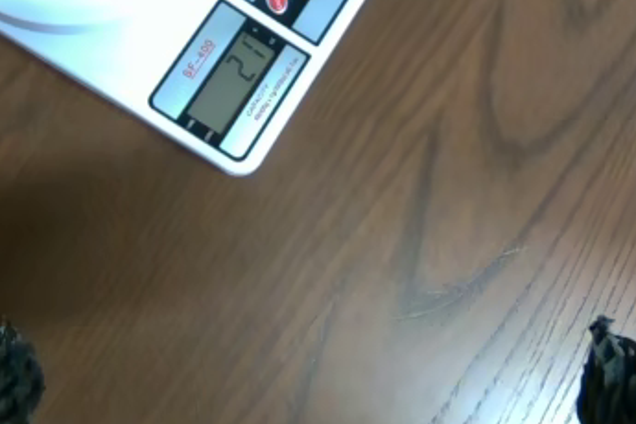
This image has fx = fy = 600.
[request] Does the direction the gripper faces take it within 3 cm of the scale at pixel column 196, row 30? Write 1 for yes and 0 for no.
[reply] 0
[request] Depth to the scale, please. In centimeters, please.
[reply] About 30.2 cm.
